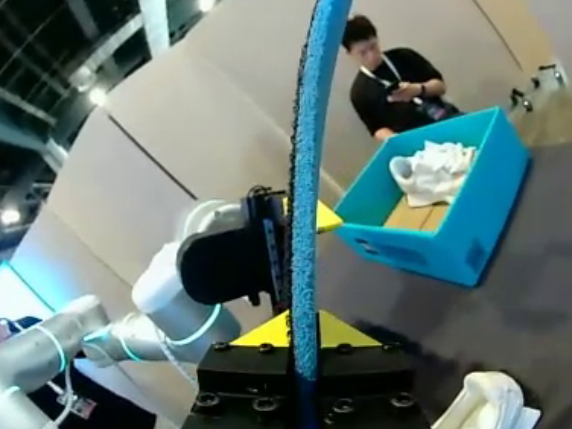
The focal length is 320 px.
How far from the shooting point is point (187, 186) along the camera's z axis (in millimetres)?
1610

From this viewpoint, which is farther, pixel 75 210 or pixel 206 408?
pixel 75 210

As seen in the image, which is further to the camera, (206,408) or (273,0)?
(273,0)

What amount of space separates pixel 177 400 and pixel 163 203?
4.438ft

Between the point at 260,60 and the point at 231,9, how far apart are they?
379 millimetres

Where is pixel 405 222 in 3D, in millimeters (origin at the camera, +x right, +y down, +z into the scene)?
(286, 22, 734)

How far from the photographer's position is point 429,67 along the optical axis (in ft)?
4.790

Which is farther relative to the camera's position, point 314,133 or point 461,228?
point 461,228

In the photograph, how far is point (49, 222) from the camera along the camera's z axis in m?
1.630

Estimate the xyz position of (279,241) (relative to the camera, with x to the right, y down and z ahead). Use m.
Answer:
(-0.006, 0.025, 0.296)

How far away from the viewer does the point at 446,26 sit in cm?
165.4

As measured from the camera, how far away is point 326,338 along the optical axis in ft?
0.308

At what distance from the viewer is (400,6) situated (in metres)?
1.634

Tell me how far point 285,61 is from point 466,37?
4.110ft

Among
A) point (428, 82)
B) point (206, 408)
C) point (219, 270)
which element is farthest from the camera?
point (428, 82)

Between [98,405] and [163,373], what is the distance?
3.511ft

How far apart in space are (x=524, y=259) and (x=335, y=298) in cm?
45.8

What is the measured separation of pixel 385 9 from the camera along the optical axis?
1.653 metres

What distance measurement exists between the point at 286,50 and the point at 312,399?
6.424ft

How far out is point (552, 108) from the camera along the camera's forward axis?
57.25 inches

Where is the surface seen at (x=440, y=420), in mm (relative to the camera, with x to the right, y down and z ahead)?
(163, 230, 268)

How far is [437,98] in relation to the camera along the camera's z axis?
144.3cm

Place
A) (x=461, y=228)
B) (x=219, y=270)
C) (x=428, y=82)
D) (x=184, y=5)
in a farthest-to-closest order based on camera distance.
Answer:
(x=184, y=5) > (x=428, y=82) > (x=461, y=228) > (x=219, y=270)
